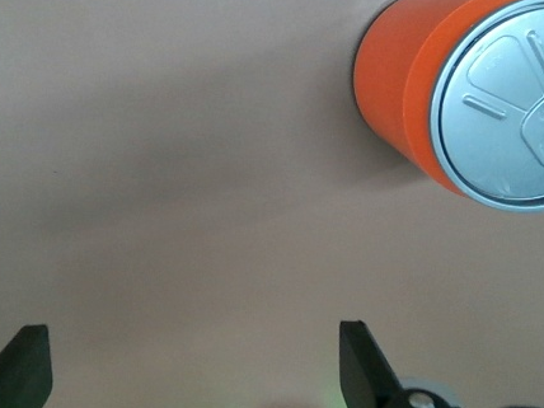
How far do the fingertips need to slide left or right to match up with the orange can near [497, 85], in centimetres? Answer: Right 21.1 centimetres
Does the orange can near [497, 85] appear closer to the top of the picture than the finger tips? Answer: Yes
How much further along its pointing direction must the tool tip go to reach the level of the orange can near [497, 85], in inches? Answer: Approx. 8.0 inches
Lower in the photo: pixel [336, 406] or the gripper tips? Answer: Pixel [336, 406]
